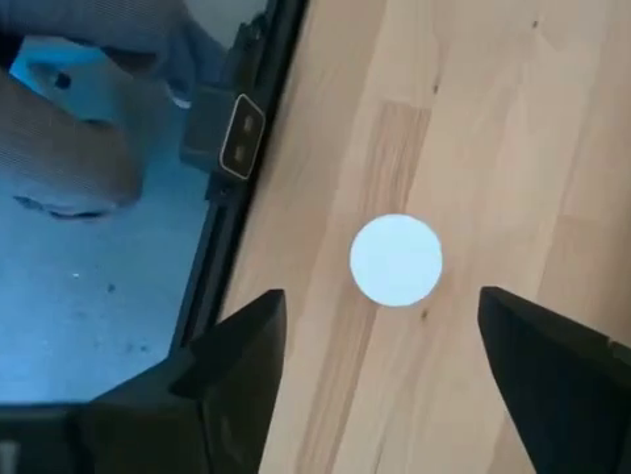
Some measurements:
Operator: Estimate, in the real 3D scene, the distance from the round white cap at (396, 261) to pixel (490, 421). Use inches. Tell me briefly.
Robot: Somewhere around 5.4 inches.
Operator: Where along the depth axis is the round white cap at (396, 261), counting from the camera? Use inches. Tell me briefly.
Robot: Close to 8.1 inches.
Operator: Depth estimate for pixel (490, 421), please. Use inches. Answer in a sentence.
Robot: That's 10.2 inches.
Operator: Tell me the distance from the camera to pixel (405, 134). Use inches. Tell me briefly.
Robot: Depth: 10.7 inches.
Operator: Estimate the camera's range to pixel (221, 248). Use inches. Answer in a sentence.
Robot: It's roughly 11.3 inches from the lens.
Operator: For the log: distance between pixel (300, 431) and pixel (395, 33)? Use inches. Tell me briefly.
Robot: Roughly 10.5 inches.
